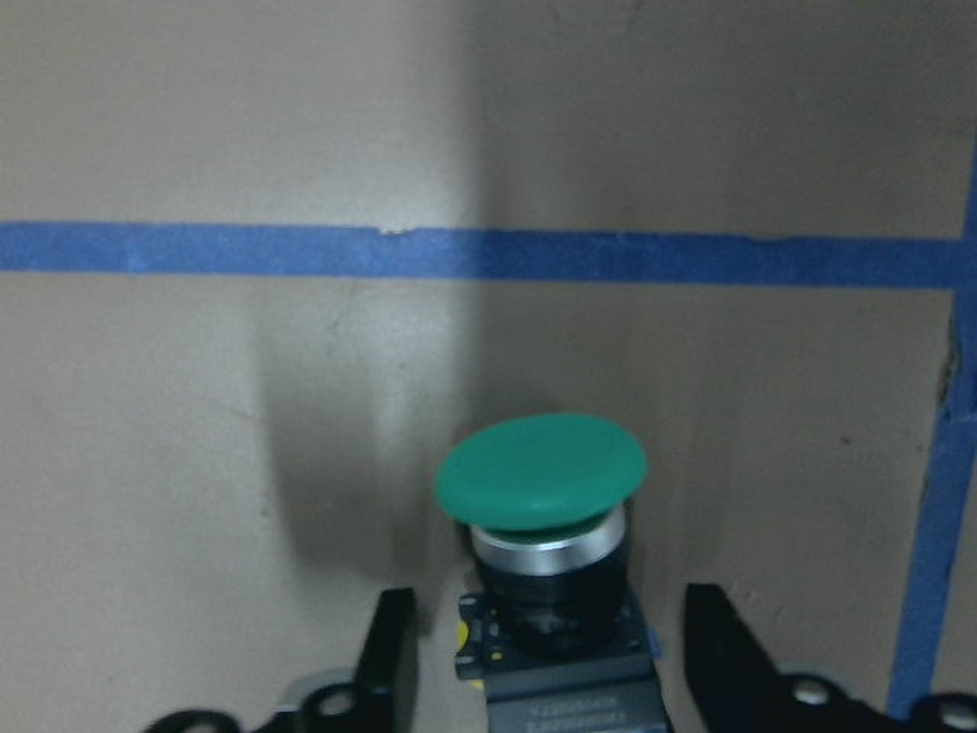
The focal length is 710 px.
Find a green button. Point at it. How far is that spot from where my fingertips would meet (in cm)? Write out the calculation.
Where the fingertips would meet: at (547, 623), depth ≈ 16.0 cm
Green button: at (541, 472), depth ≈ 12.7 cm
Ahead = object depth − fingertip depth = 12.7 − 16.0 = -3.3 cm
Right of the fingertips ≈ -0.4 cm
Down from the fingertips ≈ -3.9 cm
Distance = √(ahead² + right² + down²) = √((-3.3)² + (-0.4)² + (-3.9)²) = 5.1 cm
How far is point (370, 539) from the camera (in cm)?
15.4
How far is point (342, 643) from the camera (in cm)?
16.0
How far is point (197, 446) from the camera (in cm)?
14.9
